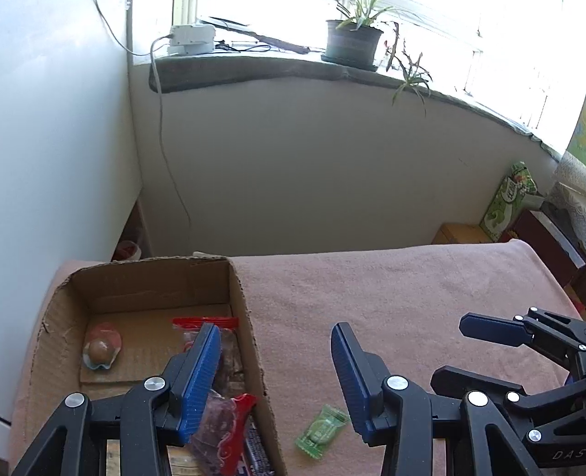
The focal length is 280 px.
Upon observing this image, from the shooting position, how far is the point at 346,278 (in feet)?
1.015

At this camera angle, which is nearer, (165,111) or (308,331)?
(308,331)

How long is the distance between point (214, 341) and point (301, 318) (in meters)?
0.169

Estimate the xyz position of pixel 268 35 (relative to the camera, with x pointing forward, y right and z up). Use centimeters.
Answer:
(81.7, -7.5, 72.9)

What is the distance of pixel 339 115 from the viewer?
605 mm

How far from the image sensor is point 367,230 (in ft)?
2.766

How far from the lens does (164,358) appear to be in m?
0.202

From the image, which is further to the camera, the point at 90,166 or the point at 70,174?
the point at 90,166

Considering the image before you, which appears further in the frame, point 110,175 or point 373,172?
point 373,172

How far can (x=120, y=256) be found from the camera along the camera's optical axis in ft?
1.922

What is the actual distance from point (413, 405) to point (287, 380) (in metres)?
0.169

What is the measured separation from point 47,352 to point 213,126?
542 mm

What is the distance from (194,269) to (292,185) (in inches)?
19.94

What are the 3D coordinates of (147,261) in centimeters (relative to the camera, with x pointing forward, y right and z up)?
(21.1, -12.0, -1.8)

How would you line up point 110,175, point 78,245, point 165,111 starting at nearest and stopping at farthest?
1. point 78,245
2. point 110,175
3. point 165,111

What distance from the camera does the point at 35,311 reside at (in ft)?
0.675

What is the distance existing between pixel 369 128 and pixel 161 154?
498 millimetres

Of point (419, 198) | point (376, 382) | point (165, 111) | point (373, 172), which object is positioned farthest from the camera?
point (419, 198)

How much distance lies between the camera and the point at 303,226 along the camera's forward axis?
787 millimetres

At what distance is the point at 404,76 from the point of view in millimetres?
456

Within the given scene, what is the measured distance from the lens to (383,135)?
65.3 cm

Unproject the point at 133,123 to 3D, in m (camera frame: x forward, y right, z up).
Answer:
(0.523, -0.351, 0.264)

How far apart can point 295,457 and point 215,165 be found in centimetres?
60.0
